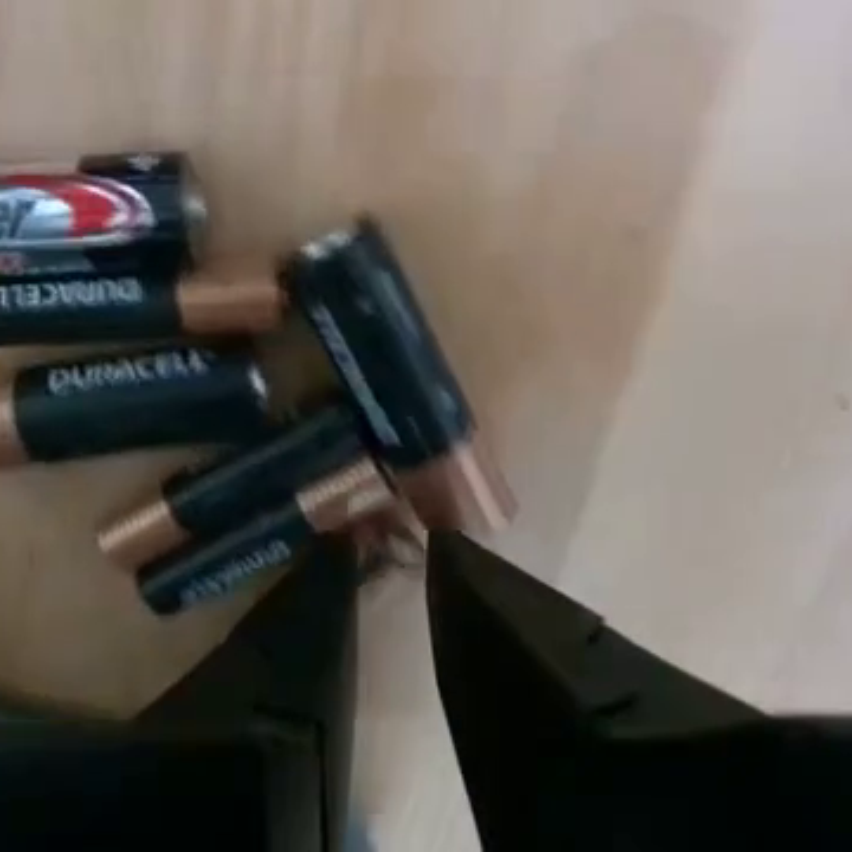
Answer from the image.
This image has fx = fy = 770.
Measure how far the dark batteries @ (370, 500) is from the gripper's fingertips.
0.9 centimetres
